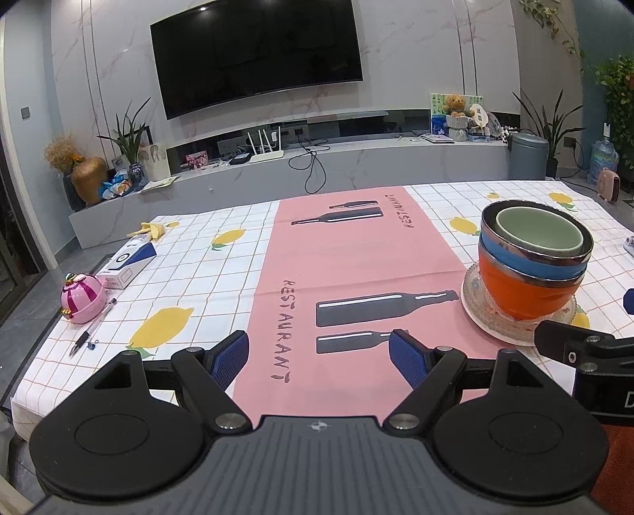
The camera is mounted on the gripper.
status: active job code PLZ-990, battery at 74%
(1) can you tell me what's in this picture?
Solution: a robot gripper faces a table covered with a lemon-patterned cloth and a pink runner, with stacked bowls, a box and a pink round item on it, and a tv on the wall behind.
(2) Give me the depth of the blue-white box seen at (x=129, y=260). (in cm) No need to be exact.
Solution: 41 centimeters.
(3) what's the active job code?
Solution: the active job code is PLZ-990.
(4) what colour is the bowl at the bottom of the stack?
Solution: orange
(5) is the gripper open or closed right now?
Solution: the gripper is open, with its two fingers apart.
